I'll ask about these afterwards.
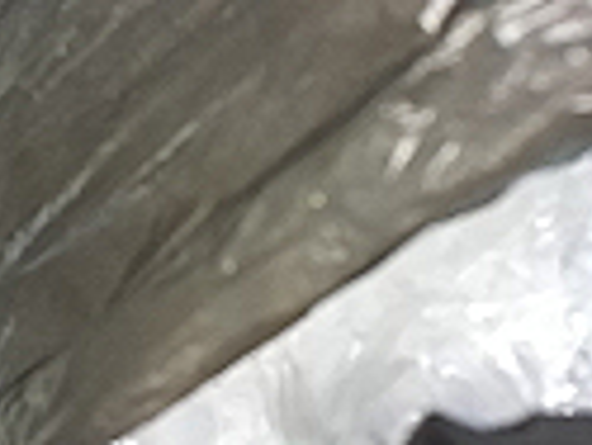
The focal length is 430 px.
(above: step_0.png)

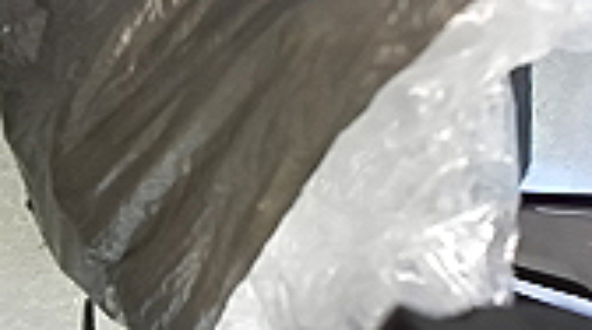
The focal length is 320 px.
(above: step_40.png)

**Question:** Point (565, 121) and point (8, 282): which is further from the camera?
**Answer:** In this photo, of point (565, 121) and point (8, 282), the more distant one is point (565, 121).

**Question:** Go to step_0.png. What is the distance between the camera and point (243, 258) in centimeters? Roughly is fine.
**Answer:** Along the camera's viewing axis, point (243, 258) is 10 cm out.

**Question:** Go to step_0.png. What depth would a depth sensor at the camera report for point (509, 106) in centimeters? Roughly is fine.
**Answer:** The range from the camera to point (509, 106) is 7 cm.

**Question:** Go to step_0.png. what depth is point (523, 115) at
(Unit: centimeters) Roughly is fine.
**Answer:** Seen from the camera, point (523, 115) lies at a depth of 7 cm.

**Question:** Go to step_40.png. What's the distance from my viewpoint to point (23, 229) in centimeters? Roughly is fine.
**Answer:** Point (23, 229) lies at roughly 61 cm from the camera.

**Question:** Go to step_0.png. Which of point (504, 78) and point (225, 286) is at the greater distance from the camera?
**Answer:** Checking point (504, 78) against point (225, 286), the farther from the camera turns out to be point (225, 286).

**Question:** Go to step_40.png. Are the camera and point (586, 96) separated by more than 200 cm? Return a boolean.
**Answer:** False

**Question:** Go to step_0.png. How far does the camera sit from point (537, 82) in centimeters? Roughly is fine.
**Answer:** Point (537, 82) appears at a camera distance of 7 cm.

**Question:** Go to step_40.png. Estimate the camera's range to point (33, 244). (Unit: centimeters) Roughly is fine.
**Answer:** Along the camera's viewing axis, point (33, 244) is 61 cm out.

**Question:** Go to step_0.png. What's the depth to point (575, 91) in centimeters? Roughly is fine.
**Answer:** Point (575, 91) appears at a camera distance of 7 cm.

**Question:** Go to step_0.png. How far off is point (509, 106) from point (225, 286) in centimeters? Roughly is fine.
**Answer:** The estimated distance from point (509, 106) to point (225, 286) is 7 cm.

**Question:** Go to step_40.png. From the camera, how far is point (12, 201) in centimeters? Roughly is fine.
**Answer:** The image puts point (12, 201) at a depth of 59 cm.

